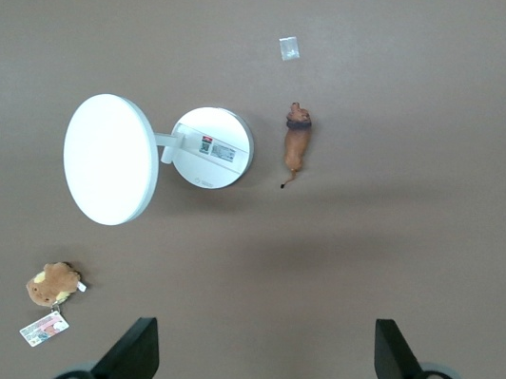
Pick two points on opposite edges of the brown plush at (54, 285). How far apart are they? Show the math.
True size ≈ 5.8 cm
Opposite edges: (41, 272), (66, 297)
Apparent size = √((66 − 41)² + (297 − 272)²) = 35 px
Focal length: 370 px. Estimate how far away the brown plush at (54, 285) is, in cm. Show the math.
Distance = focal length × true size ÷ apparent size = 370 × 5.8 ÷ 35 = 61.3 cm
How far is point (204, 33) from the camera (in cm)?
52.8
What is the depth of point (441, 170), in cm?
54.1
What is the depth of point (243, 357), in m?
0.627
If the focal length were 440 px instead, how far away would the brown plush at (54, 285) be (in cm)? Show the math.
Distance = focal length × true size ÷ apparent size = 440 × 5.8 ÷ 35 = 72.9 cm
